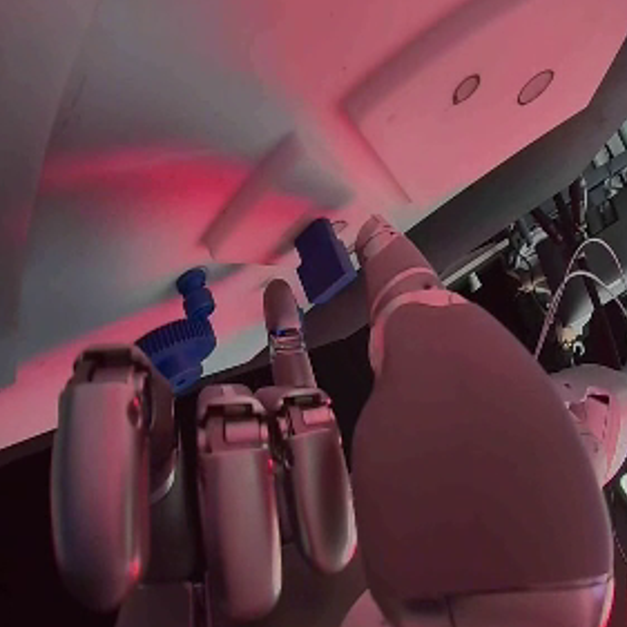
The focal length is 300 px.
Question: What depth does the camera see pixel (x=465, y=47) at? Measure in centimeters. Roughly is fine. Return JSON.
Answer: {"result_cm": 7}

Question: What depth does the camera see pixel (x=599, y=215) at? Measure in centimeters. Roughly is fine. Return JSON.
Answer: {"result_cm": 89}

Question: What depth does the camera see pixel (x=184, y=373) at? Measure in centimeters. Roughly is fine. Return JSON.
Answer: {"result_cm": 17}

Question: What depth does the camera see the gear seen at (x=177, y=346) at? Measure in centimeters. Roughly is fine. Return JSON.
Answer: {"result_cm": 16}

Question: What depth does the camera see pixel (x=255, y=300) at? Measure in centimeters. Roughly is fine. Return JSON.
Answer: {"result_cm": 20}

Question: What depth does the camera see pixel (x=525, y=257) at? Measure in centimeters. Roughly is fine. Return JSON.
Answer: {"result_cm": 121}

